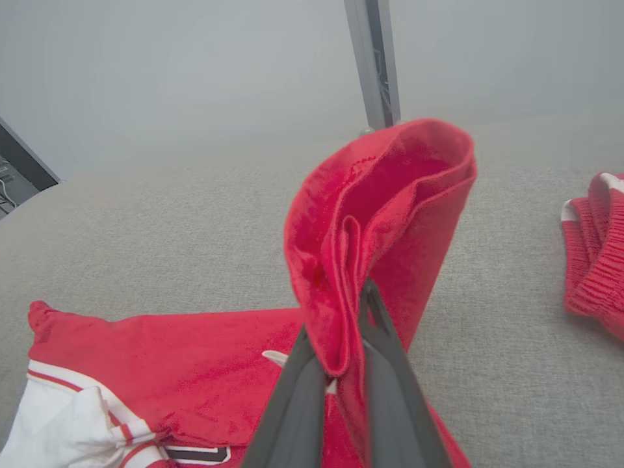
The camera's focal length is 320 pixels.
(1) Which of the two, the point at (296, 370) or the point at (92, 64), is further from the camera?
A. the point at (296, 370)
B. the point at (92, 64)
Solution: B
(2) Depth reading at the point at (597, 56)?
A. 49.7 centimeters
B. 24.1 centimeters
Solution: A
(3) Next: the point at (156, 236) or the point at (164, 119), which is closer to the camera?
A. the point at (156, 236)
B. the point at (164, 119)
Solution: A
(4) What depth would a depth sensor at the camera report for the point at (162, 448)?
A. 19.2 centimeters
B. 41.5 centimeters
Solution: A
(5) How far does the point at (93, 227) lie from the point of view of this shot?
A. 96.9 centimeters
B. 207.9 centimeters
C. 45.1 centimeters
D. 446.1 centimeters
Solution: C
